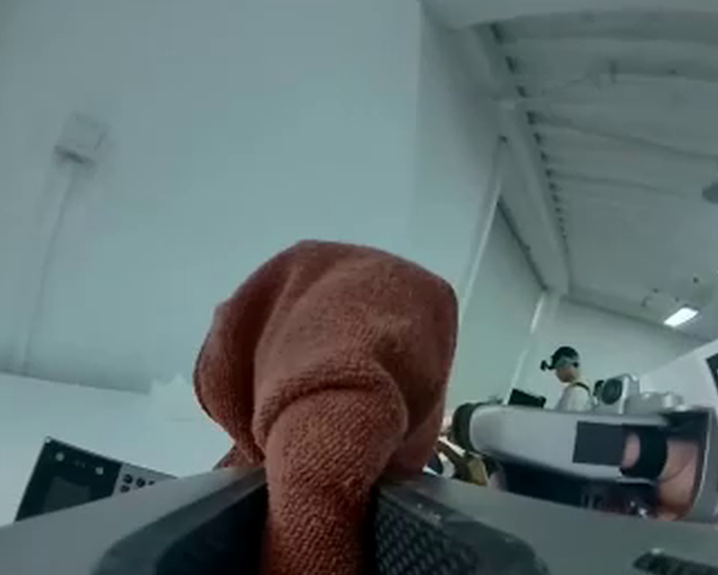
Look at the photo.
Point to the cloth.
(334,372)
